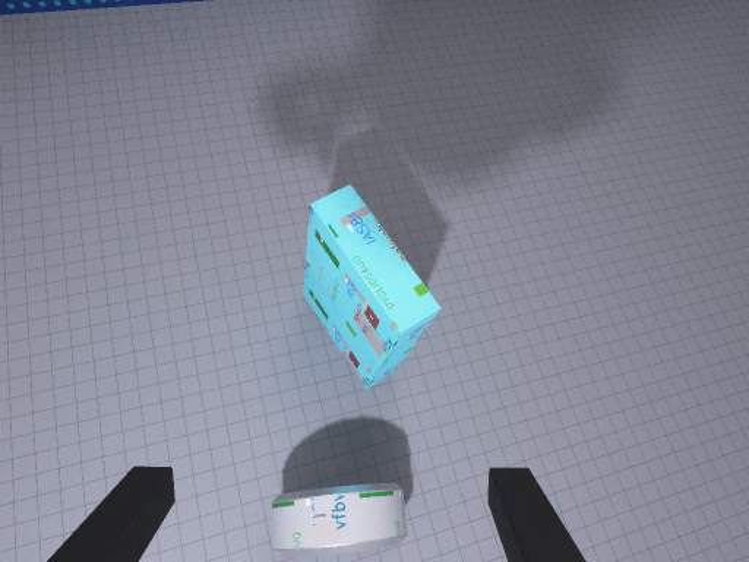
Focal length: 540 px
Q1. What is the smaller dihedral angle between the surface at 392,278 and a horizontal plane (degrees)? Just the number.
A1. 0

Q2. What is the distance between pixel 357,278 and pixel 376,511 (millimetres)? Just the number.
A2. 136

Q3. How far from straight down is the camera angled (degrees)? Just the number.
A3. 25

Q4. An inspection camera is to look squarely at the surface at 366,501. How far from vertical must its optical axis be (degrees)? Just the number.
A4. 18

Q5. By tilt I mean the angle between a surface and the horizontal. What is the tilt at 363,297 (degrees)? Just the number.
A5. 90

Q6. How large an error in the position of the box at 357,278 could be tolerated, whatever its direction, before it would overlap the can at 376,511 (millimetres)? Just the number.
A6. 73

